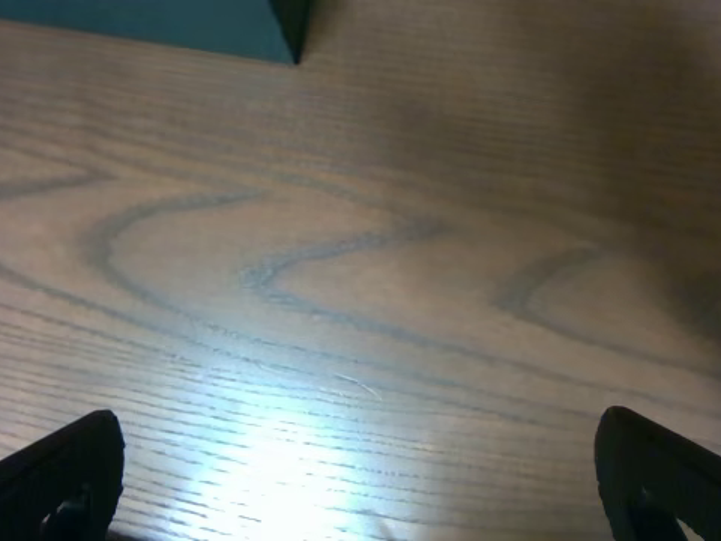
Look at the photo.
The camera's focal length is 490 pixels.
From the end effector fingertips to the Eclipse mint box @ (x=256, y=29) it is 21.8 cm.
